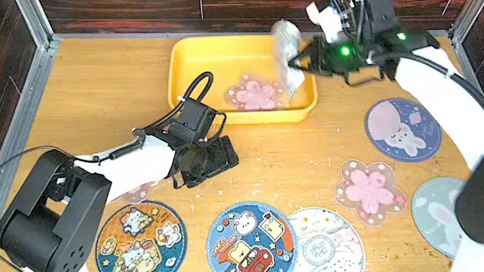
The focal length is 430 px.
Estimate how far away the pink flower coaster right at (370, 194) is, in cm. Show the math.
Endpoints: (368, 226), (373, 163)
Real size ≈ 14.0 cm
Apparent size = √((373 − 368)² + (226 − 163)²) = 63 px
Distance = focal length × real size / apparent size = 430 × 14.0 / 63 = 95.6 cm
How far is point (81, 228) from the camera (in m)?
0.469
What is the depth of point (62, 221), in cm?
47.3
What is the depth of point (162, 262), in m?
0.840
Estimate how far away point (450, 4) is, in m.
1.178
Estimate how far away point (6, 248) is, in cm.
47.7
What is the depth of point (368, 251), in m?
0.853
